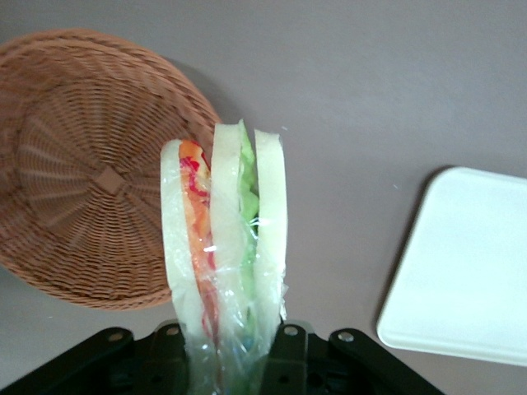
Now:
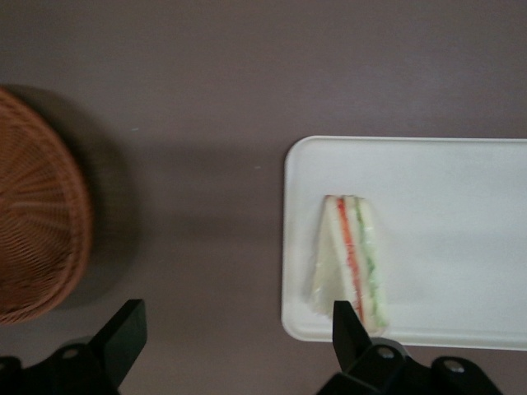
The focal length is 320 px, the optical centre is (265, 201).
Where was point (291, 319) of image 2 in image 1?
[384, 328]
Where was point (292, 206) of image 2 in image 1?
[418, 227]
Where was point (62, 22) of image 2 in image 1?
out of view
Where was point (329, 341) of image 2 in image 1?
[411, 349]
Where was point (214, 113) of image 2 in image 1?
[369, 127]
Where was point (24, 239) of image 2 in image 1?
[136, 224]
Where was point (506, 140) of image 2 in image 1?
out of view
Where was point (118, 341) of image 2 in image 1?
on the gripper
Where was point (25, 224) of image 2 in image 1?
[141, 209]
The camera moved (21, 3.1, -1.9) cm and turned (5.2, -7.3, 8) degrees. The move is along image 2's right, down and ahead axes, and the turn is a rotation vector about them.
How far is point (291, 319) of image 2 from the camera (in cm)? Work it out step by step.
Same point in image 1: (384, 328)
Lens distortion: small
With the camera's turn undone = (384, 328) rotated by (-5.2, 7.3, -8) degrees = (460, 349)
Shift in x = 460 − 291 = 169 px
Pixels from centre = 460 − 265 = 195 px
Depth = (focal length × move right − pixels from centre × move ahead) ÷ shift = (320 × 21 − 195 × (-1.9)) ÷ 169 = (6720 − (-370.5)) ÷ 169 = 7090.5 ÷ 169 = 42.0 cm
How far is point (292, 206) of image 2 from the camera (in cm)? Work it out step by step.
Same point in image 1: (418, 227)
Lens distortion: small
With the camera's turn undone = (418, 227) rotated by (-5.2, 7.3, -8) degrees = (478, 233)
Shift in x = 478 − 292 = 186 px
Pixels from centre = 478 − 265 = 213 px
Depth = (focal length × move right − pixels from centre × move ahead) ÷ shift = (320 × 21 − 213 × (-1.9)) ÷ 186 = (6720 − (-404.7)) ÷ 186 = 7124.7 ÷ 186 = 38.3 cm
